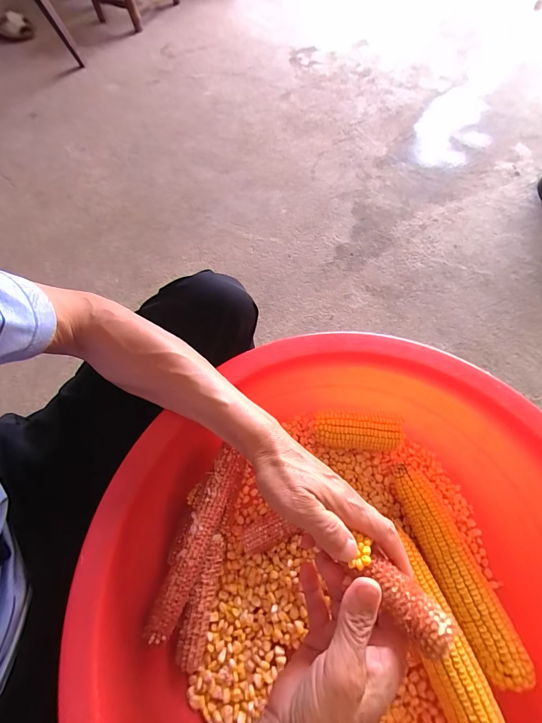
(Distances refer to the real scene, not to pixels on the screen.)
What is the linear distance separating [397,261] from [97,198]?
0.998 meters

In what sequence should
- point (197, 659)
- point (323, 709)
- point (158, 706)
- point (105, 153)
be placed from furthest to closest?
point (105, 153) > point (197, 659) > point (158, 706) > point (323, 709)

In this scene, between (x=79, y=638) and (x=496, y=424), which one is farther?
(x=496, y=424)

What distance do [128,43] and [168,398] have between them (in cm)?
162.7

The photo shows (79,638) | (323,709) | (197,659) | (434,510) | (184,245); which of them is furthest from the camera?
(184,245)

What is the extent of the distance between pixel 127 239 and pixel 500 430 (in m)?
1.064

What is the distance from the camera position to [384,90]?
1.392 metres

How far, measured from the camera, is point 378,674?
0.223 metres

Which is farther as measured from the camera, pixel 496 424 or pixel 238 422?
pixel 496 424

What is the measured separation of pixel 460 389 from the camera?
0.387 metres

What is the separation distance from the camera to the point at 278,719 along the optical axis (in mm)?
224

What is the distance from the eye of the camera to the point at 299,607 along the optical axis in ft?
1.262

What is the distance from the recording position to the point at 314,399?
0.465 m

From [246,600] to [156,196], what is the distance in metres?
1.152

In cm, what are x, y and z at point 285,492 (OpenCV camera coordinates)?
(1.2, 10.5, 26.0)

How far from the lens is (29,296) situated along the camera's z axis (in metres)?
0.267

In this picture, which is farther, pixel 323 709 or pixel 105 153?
pixel 105 153

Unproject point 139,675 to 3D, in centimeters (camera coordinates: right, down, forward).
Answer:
(-12.3, 29.5, 30.4)

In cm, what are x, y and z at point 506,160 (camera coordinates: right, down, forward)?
(89.0, -75.9, 122.4)

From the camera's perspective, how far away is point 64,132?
1.185m

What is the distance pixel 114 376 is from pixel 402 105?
1620mm

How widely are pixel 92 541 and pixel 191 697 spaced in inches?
8.25

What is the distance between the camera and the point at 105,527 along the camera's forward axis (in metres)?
0.309
